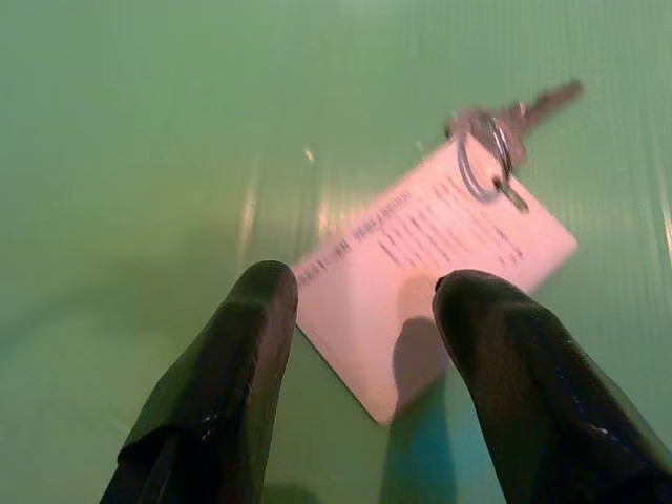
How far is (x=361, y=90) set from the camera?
5.57 inches

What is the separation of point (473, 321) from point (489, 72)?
0.096 meters

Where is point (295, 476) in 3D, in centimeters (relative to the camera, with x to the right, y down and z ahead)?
(-1.0, 5.4, 10.2)

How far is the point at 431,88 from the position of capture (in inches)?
5.60

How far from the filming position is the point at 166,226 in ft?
0.406

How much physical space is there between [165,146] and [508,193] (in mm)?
106

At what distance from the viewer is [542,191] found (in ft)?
0.430

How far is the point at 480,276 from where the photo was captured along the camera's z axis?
10.4cm

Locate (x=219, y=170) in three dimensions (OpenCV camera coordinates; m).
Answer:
(-0.036, -0.025, 0.130)

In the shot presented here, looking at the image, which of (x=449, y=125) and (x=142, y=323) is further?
(x=449, y=125)

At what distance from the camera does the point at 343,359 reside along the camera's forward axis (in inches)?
4.32

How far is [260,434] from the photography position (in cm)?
7.3

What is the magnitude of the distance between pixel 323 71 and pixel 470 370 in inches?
4.15

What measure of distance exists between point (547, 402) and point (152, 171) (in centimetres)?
11.9

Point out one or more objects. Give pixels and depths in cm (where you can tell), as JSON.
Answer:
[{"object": "metal split ring", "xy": [486, 155]}, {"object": "white key tag", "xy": [435, 274], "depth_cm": 11.9}, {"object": "silver key", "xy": [530, 106], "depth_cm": 14.1}]

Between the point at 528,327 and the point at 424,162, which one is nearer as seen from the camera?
the point at 528,327

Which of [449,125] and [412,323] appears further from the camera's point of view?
[449,125]

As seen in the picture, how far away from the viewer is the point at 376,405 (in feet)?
0.351
